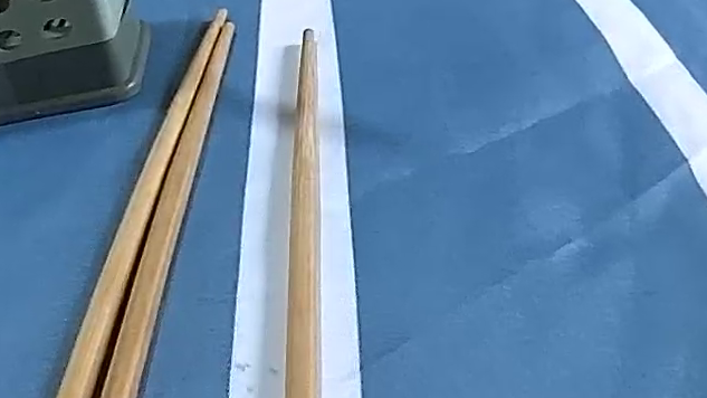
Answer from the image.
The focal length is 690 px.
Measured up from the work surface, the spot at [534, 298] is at 0.000 metres.
